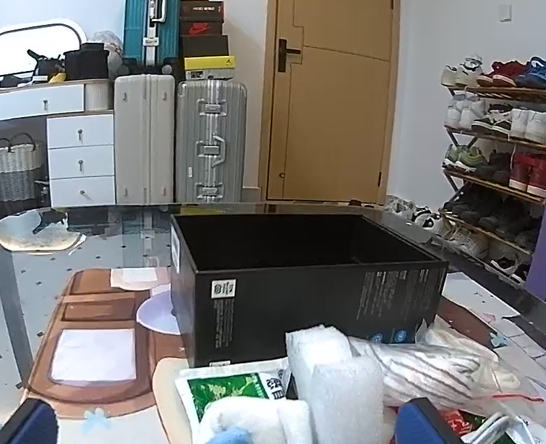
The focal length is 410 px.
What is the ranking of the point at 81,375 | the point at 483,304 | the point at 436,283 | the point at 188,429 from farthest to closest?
the point at 483,304, the point at 436,283, the point at 81,375, the point at 188,429

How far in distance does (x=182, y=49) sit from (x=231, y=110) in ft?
1.419

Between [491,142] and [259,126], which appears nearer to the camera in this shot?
[491,142]

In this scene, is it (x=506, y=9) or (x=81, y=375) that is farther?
(x=506, y=9)

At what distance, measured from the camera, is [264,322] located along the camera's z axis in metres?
0.222

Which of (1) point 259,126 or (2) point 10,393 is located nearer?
(2) point 10,393

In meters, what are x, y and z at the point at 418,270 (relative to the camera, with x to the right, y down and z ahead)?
(0.093, 0.028, 0.247)

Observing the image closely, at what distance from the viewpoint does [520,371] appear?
261 mm

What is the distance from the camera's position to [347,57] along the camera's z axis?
2.513 metres

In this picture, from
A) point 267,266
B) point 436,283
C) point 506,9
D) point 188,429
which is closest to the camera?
point 188,429

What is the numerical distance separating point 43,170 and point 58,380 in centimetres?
198.6

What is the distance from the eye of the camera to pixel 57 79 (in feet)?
5.562

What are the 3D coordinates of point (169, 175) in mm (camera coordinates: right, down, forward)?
(-508, -237, 1962)

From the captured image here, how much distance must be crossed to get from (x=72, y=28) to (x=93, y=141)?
0.775 m

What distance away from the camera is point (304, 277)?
22.0 cm

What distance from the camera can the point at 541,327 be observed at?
33.8 centimetres

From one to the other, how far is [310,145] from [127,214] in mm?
2135

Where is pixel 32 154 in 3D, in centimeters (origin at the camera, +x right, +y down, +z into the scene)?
(-120.1, -38.7, 178.2)

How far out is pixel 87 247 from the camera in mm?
446

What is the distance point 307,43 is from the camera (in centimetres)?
241.6

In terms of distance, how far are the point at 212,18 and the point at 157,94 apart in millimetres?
547

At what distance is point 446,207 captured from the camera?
1907 millimetres

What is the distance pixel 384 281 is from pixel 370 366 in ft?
0.339
